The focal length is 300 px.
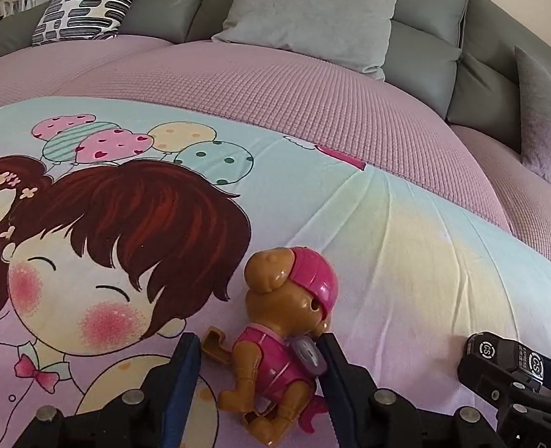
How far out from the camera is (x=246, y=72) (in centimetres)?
42.4

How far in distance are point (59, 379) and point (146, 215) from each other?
101 millimetres

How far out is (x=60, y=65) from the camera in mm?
454

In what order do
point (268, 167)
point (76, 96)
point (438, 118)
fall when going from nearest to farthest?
point (268, 167)
point (76, 96)
point (438, 118)

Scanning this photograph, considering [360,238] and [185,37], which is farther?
[185,37]

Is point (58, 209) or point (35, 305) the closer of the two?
point (35, 305)

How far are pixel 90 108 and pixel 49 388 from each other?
0.28m

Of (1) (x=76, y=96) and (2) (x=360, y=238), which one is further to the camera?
(1) (x=76, y=96)

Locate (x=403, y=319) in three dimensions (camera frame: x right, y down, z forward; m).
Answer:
(0.073, 0.051, 0.152)

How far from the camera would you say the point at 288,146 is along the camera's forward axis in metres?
0.26

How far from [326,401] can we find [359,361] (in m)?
0.05

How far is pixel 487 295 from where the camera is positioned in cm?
18.2

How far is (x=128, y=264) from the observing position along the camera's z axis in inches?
5.35

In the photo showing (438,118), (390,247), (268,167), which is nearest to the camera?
(390,247)

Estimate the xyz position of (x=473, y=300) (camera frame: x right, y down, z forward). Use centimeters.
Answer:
(14.2, 4.9, 17.5)

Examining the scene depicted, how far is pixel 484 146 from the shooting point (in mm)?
592

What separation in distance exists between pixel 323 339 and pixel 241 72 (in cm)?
42.9

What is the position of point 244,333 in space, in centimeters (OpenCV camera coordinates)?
(-1.1, 3.9, 10.3)

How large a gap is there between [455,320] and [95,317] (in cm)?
20.5

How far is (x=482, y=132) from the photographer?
0.69 metres

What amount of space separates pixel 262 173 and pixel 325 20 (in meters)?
0.57

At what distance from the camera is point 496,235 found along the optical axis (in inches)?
9.95

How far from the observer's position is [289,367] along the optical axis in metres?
0.09
